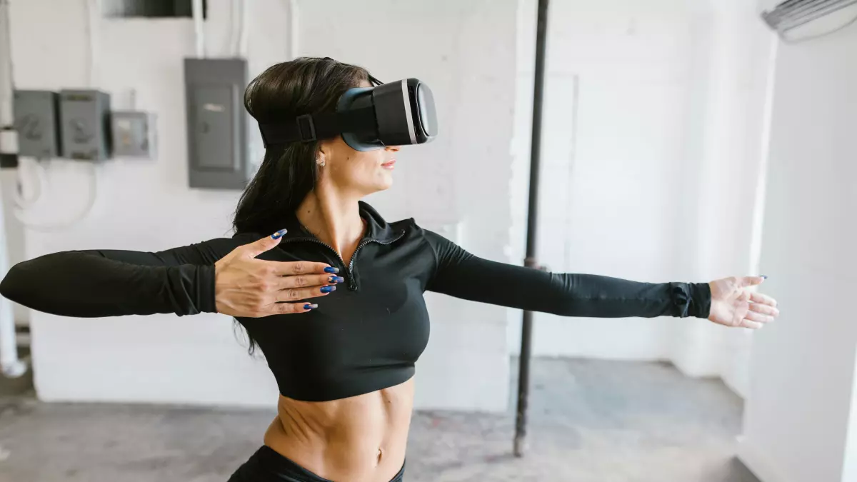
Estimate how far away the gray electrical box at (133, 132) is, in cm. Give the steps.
Edges: (133, 110), (133, 157)
Actual size ≈ 21.4 cm
Size in pixels = 157 - 110 = 47 px
Focal length ≈ 540 px
Depth = focal length · actual size / size in pixels = 540 · 21.4 / 47 = 245.9 cm
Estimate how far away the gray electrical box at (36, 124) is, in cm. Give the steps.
Edges: (36, 90), (37, 158)
Actual size ≈ 31.0 cm
Size in pixels = √((37 - 36)² + (158 - 90)²) = 68 px
Depth = focal length · actual size / size in pixels = 540 · 31.0 / 68 = 246.2 cm
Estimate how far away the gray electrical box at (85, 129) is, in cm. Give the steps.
Edges: (85, 89), (85, 160)
Actual size ≈ 32.0 cm
Size in pixels = 160 - 89 = 71 px
Depth = focal length · actual size / size in pixels = 540 · 32.0 / 71 = 243.4 cm
